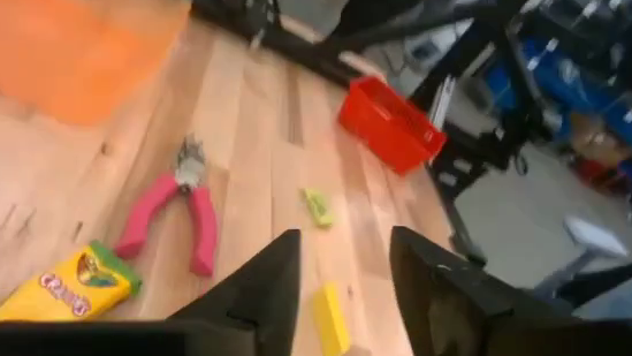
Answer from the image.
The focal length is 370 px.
[INFO] distance from camera to the spot at (401, 180) (cm): 51.8
[INFO] the spot at (420, 195) camera range (cm): 51.8
[INFO] the spot at (329, 143) z distance from camera (cm): 48.0
